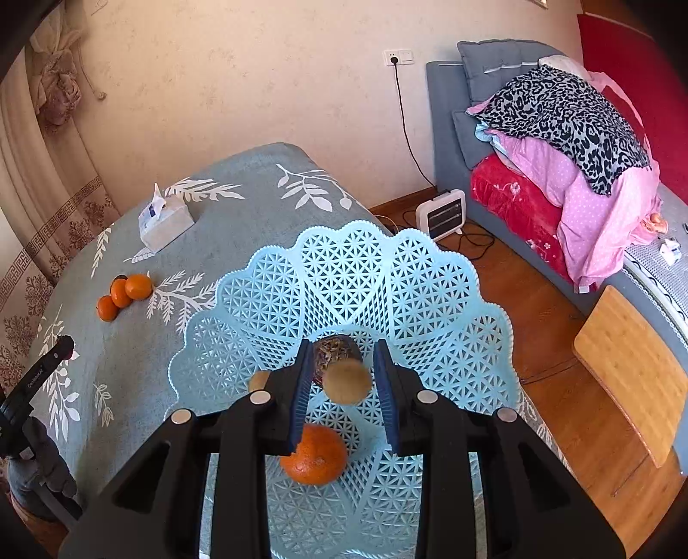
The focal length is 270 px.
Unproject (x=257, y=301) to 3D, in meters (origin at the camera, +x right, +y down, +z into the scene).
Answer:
(-0.070, 0.016, 0.212)

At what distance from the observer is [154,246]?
358 mm

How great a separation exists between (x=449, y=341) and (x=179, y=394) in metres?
0.187

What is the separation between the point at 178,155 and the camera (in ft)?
3.002

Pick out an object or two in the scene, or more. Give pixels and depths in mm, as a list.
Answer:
- pale blue basket (429, 301): 170 mm
- small tan fruit (348, 382): 114 mm
- dark fruit (338, 351): 166 mm

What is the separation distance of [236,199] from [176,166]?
0.858 m

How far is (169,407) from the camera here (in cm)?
18.4

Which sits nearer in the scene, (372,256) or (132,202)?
(372,256)

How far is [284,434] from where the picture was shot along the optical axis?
6.6 centimetres

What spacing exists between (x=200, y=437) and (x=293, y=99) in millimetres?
1267

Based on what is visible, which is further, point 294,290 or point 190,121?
point 190,121

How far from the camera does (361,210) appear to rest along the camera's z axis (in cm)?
31.3

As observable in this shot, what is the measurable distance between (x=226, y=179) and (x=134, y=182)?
85.3cm

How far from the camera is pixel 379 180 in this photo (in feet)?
4.651

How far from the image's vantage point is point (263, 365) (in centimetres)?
20.0

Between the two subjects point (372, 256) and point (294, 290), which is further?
point (294, 290)

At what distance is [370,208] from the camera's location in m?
1.509

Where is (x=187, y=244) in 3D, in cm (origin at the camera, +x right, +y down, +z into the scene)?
(-23.7, -5.8, 35.6)
